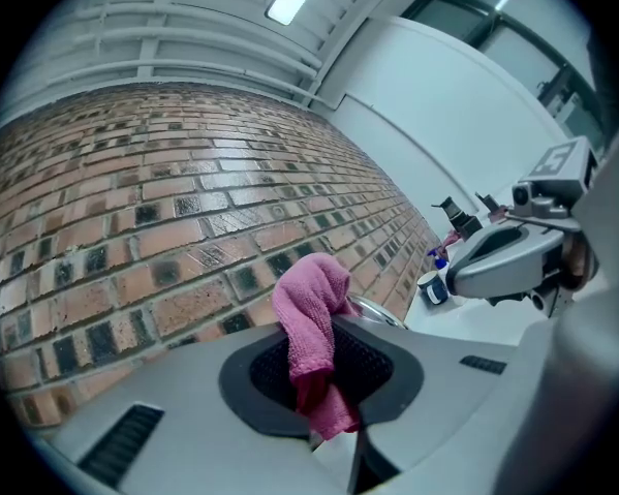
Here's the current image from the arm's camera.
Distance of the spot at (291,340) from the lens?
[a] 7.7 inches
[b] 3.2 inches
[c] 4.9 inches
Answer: b
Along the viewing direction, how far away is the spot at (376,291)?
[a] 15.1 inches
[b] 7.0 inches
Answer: a
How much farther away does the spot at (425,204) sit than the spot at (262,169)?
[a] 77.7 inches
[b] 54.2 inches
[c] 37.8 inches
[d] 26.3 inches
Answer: d
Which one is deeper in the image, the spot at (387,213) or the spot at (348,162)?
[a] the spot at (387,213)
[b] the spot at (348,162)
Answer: b
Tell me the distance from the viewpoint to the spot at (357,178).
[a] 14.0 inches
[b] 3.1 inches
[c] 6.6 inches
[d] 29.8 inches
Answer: d
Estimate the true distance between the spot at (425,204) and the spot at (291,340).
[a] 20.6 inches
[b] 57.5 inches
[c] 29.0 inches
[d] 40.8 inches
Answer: b
